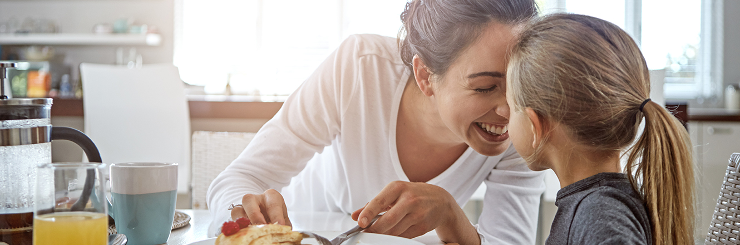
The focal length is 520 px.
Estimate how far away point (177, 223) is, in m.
0.84
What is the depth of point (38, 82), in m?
4.08
